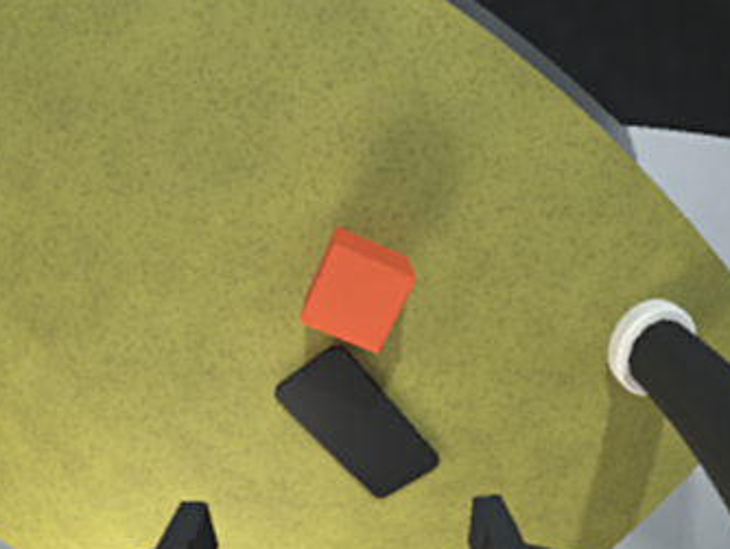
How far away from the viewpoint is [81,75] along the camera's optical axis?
34.3 centimetres

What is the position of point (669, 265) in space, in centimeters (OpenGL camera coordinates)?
(27.2, 1.7, -40.3)

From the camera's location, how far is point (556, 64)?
110.6cm

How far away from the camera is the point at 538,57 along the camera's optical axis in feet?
3.636

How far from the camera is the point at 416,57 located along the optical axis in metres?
0.352

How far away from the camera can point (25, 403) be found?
42.4 cm

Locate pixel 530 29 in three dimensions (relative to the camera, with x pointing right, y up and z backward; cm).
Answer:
(35.7, 55.7, -101.5)

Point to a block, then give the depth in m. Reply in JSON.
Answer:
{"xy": [357, 289], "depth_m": 0.340}

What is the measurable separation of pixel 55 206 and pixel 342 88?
0.250 meters

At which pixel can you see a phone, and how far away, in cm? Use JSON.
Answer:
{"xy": [357, 423], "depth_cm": 43.0}

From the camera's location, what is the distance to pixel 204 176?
1.222ft

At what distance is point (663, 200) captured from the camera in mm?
385

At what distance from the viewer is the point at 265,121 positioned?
0.363 metres

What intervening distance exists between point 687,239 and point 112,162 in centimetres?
48.7

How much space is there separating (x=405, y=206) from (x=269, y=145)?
4.37 inches

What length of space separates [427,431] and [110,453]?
31.5 centimetres
